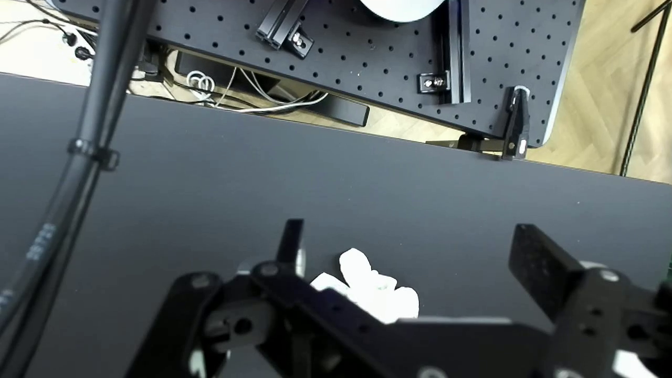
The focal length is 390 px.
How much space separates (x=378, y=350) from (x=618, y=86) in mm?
1978

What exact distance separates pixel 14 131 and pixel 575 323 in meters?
0.513

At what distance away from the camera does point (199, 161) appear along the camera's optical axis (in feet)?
1.518

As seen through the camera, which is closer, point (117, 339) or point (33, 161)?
point (33, 161)

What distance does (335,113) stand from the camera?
47.03 inches

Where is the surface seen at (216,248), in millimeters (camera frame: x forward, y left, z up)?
(481, 152, -72)

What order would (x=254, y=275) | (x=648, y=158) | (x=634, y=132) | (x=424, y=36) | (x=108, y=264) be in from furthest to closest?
(x=648, y=158) → (x=634, y=132) → (x=424, y=36) → (x=108, y=264) → (x=254, y=275)

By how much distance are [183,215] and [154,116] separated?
120mm

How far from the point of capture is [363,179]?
52.5 centimetres

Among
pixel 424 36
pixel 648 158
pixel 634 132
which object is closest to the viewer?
pixel 424 36

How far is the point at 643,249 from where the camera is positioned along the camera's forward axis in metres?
0.698

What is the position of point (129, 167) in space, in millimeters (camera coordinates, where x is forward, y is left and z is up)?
(443, 240, 27)

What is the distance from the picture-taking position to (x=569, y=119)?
1565mm

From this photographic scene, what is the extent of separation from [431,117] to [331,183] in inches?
6.68

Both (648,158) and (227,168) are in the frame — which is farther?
(648,158)

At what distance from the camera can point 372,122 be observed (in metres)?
1.260

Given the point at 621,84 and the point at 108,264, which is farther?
the point at 621,84

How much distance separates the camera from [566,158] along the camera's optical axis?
1584 mm

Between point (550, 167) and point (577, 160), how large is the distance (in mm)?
1192

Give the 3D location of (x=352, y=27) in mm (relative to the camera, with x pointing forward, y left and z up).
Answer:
(489, -18, 207)

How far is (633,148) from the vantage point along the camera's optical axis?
165.4 cm

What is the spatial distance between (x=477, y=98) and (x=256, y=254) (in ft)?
1.240

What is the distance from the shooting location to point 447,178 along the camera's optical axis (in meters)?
0.561
